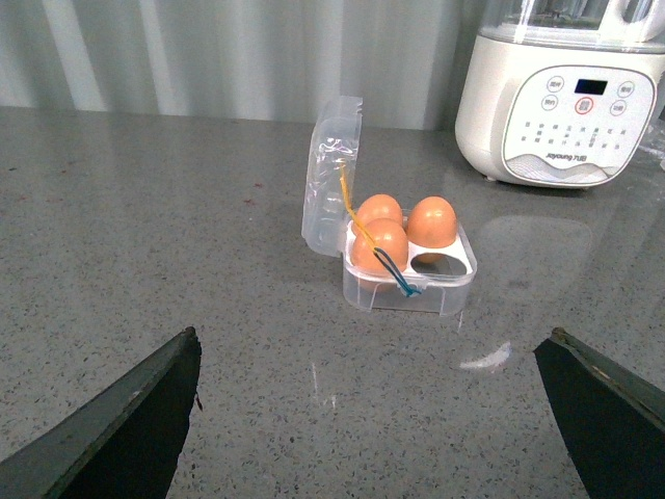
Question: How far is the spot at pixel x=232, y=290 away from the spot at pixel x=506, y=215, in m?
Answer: 0.315 m

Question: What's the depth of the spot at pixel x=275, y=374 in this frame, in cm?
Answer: 26.2 cm

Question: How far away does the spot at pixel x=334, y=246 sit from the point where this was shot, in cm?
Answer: 31.6 cm

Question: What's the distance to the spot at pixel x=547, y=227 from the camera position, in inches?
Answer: 17.7 in

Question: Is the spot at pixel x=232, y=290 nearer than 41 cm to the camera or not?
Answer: Yes

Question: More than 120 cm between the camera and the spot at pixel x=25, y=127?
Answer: No

